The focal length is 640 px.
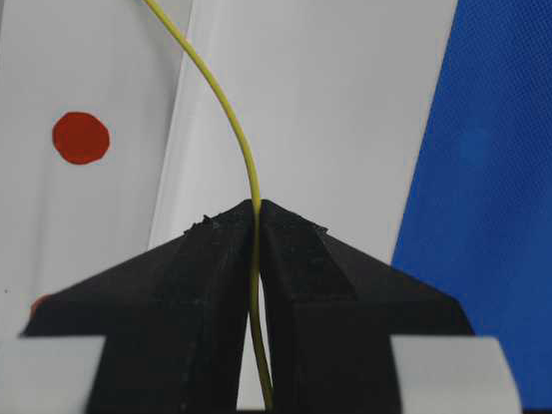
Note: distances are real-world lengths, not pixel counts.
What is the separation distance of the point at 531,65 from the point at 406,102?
46 mm

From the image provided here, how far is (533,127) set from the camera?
22.7cm

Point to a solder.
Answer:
(228, 109)

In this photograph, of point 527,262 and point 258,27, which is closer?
point 258,27

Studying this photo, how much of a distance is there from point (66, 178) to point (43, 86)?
29mm

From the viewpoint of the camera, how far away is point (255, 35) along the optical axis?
0.20 metres

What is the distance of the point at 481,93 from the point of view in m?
0.22

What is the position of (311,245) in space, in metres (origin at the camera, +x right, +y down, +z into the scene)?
(0.006, 0.007, 0.114)

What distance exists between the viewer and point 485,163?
0.753 feet

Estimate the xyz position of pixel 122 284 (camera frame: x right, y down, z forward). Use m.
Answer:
(-0.021, 0.011, 0.086)

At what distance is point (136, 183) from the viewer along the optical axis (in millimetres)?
197

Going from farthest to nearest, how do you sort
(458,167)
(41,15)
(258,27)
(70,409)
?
(458,167)
(258,27)
(41,15)
(70,409)

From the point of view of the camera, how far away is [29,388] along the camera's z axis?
0.06 metres

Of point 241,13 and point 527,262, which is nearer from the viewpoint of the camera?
point 241,13

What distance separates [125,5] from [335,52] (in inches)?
2.71

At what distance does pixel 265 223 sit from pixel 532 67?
13.4 cm

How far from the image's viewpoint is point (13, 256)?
198 millimetres

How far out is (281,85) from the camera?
20.9cm
